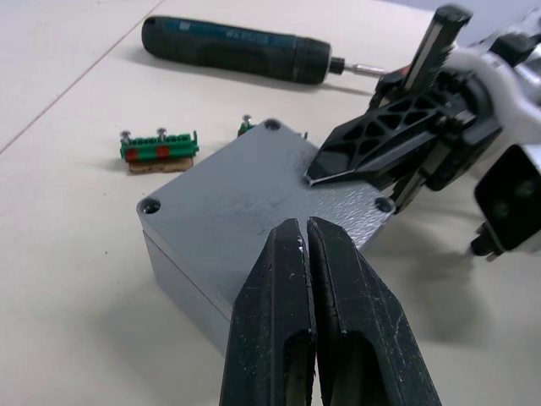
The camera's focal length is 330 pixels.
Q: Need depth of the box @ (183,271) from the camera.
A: ~0.126 m
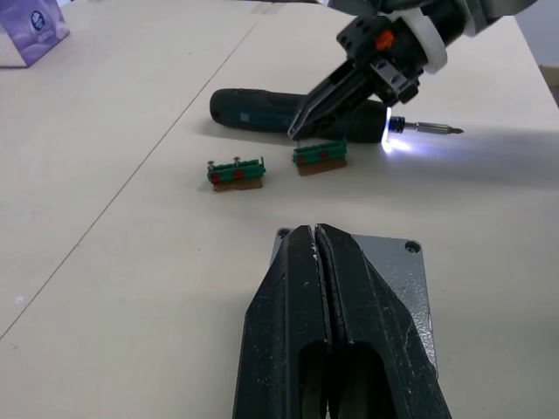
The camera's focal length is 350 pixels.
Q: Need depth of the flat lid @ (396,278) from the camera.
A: ~0.161 m
